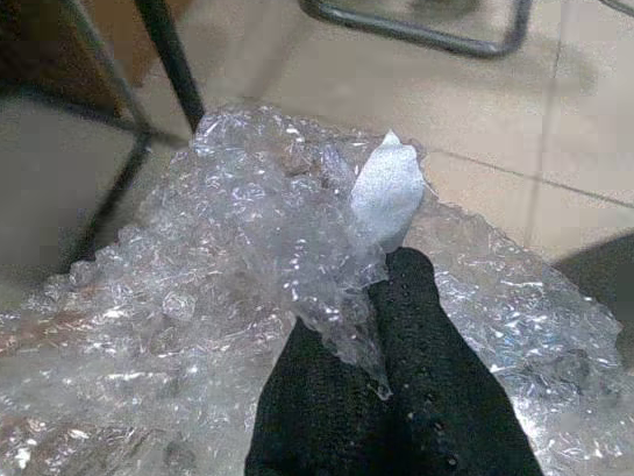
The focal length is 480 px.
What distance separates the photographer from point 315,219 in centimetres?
8.1

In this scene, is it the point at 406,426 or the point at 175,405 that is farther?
the point at 175,405

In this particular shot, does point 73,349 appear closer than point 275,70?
Yes

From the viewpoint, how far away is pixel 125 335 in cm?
11.6

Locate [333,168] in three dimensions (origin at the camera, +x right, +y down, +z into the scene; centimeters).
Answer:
(0.3, -1.3, 8.9)

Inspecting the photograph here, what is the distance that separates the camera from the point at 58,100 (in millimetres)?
850

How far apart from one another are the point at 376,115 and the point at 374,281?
80.9 cm

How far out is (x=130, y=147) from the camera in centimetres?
81.1

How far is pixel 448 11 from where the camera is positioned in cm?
93.5

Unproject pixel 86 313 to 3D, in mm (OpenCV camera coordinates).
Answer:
(-58, 19, 119)

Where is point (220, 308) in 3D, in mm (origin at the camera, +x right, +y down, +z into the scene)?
(-23, 17, 112)

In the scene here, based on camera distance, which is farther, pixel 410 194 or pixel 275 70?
pixel 275 70

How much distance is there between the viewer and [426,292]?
71 mm

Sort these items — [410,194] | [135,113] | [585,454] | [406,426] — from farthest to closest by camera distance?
1. [135,113]
2. [585,454]
3. [410,194]
4. [406,426]

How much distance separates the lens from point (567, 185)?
0.810 m

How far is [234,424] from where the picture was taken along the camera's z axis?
0.366ft

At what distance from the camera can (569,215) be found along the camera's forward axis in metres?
0.789

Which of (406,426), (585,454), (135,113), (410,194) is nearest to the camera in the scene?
(406,426)

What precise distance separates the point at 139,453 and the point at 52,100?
0.905 metres

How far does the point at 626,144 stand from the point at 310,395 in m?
0.981

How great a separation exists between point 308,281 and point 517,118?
893mm

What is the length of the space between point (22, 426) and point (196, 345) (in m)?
0.049

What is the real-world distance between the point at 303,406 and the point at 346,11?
956mm
